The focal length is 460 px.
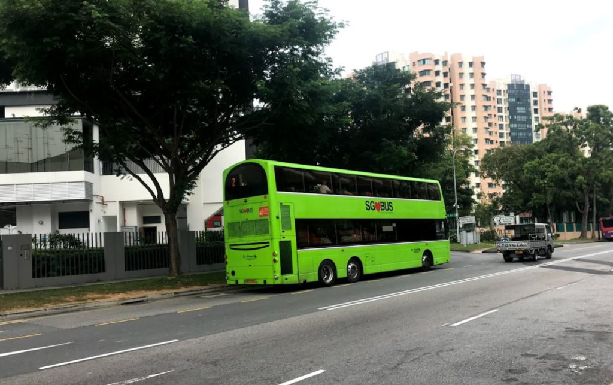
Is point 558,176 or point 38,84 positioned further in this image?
point 558,176

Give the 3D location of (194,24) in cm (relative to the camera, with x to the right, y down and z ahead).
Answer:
(-331, -497, 1377)

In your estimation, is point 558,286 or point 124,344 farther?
point 558,286

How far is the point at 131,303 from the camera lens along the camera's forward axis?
14844mm

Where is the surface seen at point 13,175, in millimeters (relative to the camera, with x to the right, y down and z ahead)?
(-18740, -1072, 29672)

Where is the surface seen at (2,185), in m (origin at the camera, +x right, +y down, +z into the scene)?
(-19.30, -0.46, 29.47)

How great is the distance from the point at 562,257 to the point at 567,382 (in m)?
24.9

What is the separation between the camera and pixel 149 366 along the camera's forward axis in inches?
250

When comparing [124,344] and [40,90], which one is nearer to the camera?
[124,344]

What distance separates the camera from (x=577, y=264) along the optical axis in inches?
851

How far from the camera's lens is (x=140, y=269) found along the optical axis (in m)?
20.9

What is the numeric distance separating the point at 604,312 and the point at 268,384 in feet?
25.8

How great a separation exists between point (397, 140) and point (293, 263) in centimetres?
1147

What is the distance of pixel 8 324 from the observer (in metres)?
11.6

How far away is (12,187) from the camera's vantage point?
29.5 metres

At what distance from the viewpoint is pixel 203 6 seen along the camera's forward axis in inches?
530

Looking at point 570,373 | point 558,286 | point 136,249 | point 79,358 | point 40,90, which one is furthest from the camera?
point 40,90

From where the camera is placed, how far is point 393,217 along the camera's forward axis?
20062 mm

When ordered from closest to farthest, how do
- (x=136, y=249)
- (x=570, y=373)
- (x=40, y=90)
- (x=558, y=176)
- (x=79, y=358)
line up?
1. (x=570, y=373)
2. (x=79, y=358)
3. (x=136, y=249)
4. (x=40, y=90)
5. (x=558, y=176)

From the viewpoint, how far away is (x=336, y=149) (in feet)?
83.2

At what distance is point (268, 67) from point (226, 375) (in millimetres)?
12763

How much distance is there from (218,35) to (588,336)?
12.3 m

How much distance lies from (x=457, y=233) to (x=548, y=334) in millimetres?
41712
